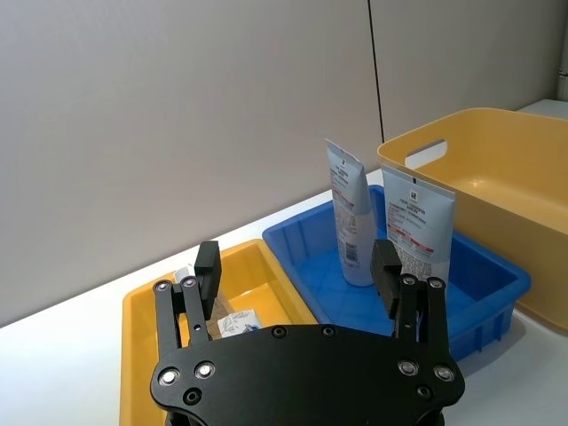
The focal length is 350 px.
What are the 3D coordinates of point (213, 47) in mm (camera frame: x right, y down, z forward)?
(-98, -231, 484)

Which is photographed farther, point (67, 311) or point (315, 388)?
point (67, 311)

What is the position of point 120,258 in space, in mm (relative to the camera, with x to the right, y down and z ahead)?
(-257, 72, 547)

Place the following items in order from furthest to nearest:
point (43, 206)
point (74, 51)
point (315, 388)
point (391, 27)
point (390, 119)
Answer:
point (390, 119), point (391, 27), point (43, 206), point (74, 51), point (315, 388)

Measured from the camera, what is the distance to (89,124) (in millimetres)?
453

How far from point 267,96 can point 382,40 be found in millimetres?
212

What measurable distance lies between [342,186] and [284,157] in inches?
10.41

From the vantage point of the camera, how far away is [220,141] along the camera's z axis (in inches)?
21.42

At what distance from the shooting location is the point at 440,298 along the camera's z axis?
14.3cm

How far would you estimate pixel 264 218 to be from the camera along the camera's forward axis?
62.7 centimetres

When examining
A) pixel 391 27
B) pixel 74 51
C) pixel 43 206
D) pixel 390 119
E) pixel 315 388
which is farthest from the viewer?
pixel 390 119

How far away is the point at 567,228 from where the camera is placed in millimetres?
447

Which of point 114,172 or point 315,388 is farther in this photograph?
point 114,172

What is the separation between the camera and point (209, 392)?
0.101m

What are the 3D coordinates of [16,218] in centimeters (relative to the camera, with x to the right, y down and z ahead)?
(-35.5, 0.7, 45.9)

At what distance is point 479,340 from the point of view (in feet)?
1.030

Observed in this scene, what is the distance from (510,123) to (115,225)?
57.6 centimetres

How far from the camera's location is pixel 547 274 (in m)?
0.332

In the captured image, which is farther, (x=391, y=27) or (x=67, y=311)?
(x=391, y=27)

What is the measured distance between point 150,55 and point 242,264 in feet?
0.979

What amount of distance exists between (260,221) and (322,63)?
0.284m

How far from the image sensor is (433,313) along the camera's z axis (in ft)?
0.455

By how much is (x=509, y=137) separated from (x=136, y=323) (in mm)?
529
